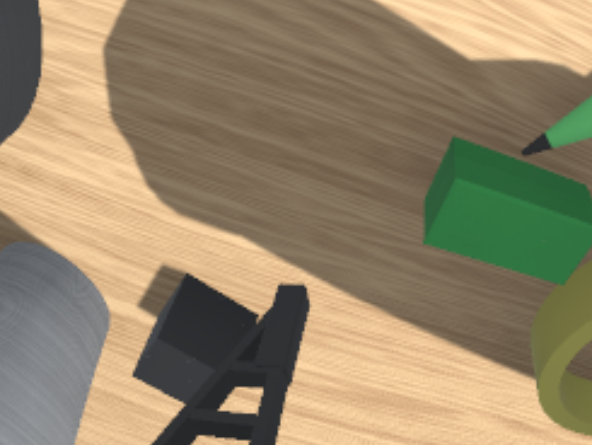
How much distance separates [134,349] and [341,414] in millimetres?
102

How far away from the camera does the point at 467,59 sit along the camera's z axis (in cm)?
12.9

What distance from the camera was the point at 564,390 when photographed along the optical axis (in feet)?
0.60

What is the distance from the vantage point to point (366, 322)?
0.20 meters

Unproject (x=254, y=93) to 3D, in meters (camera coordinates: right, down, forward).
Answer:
(-0.012, -0.036, 0.149)

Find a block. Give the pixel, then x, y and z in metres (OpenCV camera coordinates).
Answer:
[508,214], at (0.054, -0.002, 0.128)

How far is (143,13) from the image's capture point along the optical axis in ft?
0.46

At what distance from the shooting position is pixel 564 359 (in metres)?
0.16

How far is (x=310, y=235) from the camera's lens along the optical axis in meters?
0.18

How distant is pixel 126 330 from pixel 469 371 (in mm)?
151

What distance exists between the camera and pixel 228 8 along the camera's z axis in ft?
0.45

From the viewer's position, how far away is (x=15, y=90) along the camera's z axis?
149mm

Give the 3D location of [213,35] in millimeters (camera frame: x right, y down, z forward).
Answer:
(-24, -51, 141)
